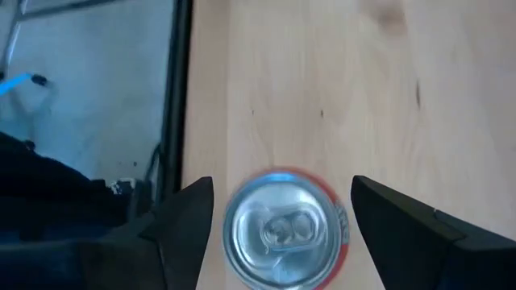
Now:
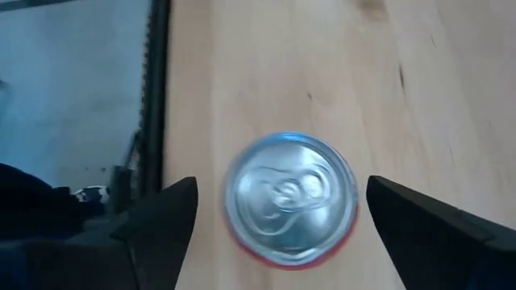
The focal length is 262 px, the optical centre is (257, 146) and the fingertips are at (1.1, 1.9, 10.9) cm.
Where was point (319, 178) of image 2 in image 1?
[309, 220]
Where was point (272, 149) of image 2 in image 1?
[269, 188]
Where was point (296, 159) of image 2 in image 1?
[290, 200]
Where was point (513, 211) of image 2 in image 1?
out of view
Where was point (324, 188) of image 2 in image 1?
[313, 229]
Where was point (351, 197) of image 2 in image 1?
[339, 238]
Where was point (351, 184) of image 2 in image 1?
[339, 227]
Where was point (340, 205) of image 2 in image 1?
[327, 245]
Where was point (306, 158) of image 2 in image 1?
[299, 199]
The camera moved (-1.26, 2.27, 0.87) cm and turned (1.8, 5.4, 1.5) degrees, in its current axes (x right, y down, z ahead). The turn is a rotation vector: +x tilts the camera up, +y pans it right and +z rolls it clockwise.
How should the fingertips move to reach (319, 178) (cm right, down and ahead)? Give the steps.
Match in image 1: (309, 220)
Lens distortion: small
With the camera's turn undone = (309, 220) rotated by (-1.8, -5.4, -1.5) degrees = (286, 227)
Shift in y = 227 - 178 = 49 px
Pixels from centre = 227 - 146 = 81 px
Depth = (focal length * move down - pixels from centre * move ahead) / shift = (262 * 2.27 - 81 * 0.87) / 49 = (594.74 - 70.47) / 49 = 524.27 / 49 = 10.7 cm
Right of the camera = (x - centre x) * depth / focal length = (319 - 257) * 10.7 / 262 = 2.5 cm
Down from the camera = (y - centre y) * depth / focal length = (178 - 146) * 10.7 / 262 = 1.3 cm
Offset = (right, down, depth) - fingertips = (2.5, 1.3, 10.7) - (1.1, 1.9, 10.9) = (1.4, -0.6, -0.2) cm
Between the fingers? yes
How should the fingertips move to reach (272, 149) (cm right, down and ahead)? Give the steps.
Match in image 1: (269, 188)
Lens distortion: small
With the camera's turn undone = (269, 188) rotated by (-1.8, -5.4, -1.5) degrees = (245, 196)
Shift in y = 196 - 149 = 47 px
Pixels from centre = 196 - 146 = 50 px
Depth = (focal length * move down - pixels from centre * move ahead) / shift = (262 * 2.27 - 50 * 0.87) / 47 = (594.74 - 43.5) / 47 = 551.24 / 47 = 11.7 cm
Right of the camera = (x - centre x) * depth / focal length = (272 - 257) * 11.7 / 262 = 0.7 cm
Down from the camera = (y - centre y) * depth / focal length = (149 - 146) * 11.7 / 262 = 0.1 cm
Offset = (right, down, depth) - fingertips = (0.7, 0.1, 11.7) - (1.1, 1.9, 10.9) = (-0.4, -1.8, 0.8) cm
Between the fingers? maybe
